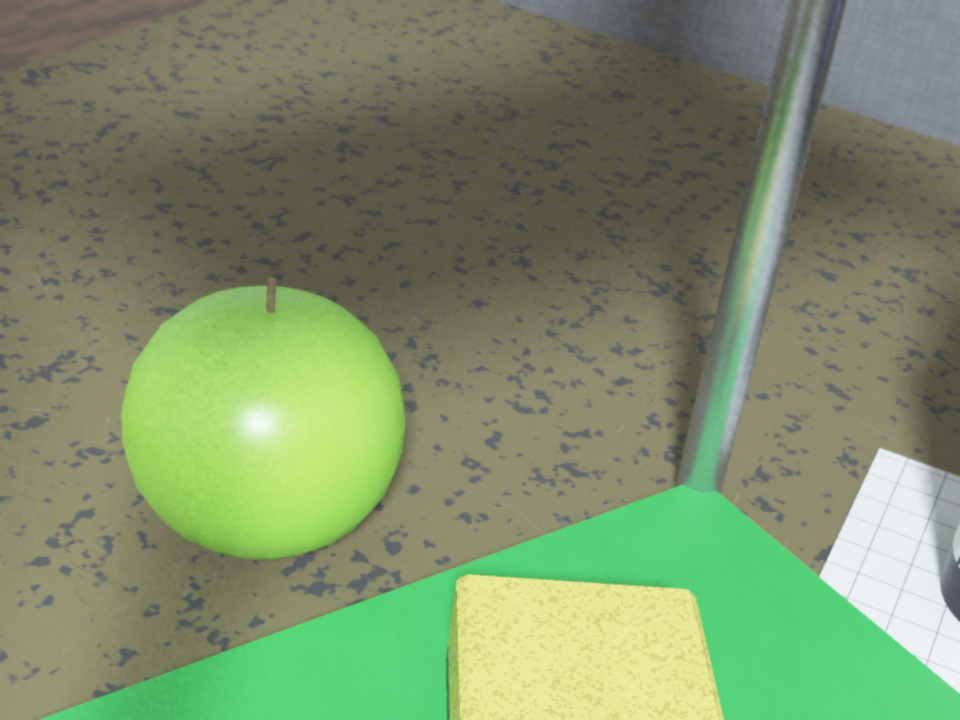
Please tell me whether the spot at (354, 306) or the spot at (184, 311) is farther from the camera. the spot at (354, 306)
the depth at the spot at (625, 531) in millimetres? 462 millimeters
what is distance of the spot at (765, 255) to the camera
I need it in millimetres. 436 millimeters
